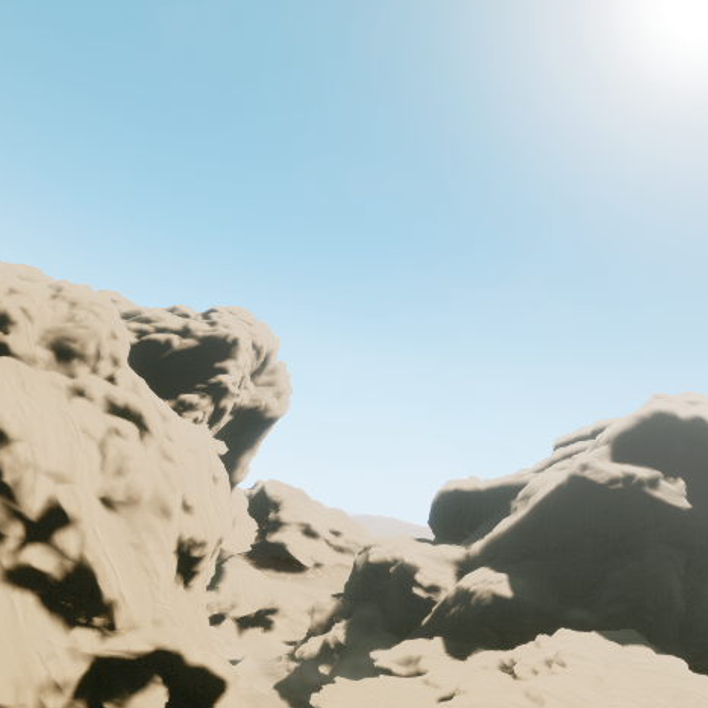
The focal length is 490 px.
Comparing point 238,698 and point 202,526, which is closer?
point 238,698

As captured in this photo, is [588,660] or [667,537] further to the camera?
[667,537]

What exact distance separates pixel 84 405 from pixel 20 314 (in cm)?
999

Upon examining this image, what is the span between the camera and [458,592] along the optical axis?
57.3 metres

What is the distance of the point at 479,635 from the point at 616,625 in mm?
14165

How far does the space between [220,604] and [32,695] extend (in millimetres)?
56215

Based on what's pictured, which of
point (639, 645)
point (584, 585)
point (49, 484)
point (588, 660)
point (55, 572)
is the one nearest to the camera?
point (55, 572)

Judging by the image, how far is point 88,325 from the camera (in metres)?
41.0

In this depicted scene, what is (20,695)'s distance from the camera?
20.0 m

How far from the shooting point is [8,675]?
20212 millimetres

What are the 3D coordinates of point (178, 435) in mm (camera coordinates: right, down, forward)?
(-13515, 6471, 36706)

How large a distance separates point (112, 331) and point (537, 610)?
171 feet

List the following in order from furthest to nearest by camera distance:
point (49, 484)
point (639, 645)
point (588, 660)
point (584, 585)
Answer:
point (584, 585) → point (639, 645) → point (588, 660) → point (49, 484)

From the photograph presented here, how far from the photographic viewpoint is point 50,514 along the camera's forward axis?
27021 millimetres

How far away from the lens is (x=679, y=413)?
71.3m

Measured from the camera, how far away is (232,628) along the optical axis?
6874 cm

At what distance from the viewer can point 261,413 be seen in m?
66.6

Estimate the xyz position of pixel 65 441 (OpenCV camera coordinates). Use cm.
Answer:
(-1826, 572, 3025)

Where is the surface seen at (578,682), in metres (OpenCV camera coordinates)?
(16.62, 24.52, 33.87)

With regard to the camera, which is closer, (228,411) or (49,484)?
(49,484)

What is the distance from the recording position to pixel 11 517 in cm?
2568

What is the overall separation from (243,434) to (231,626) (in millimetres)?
29415

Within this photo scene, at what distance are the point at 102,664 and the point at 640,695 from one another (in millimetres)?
36547
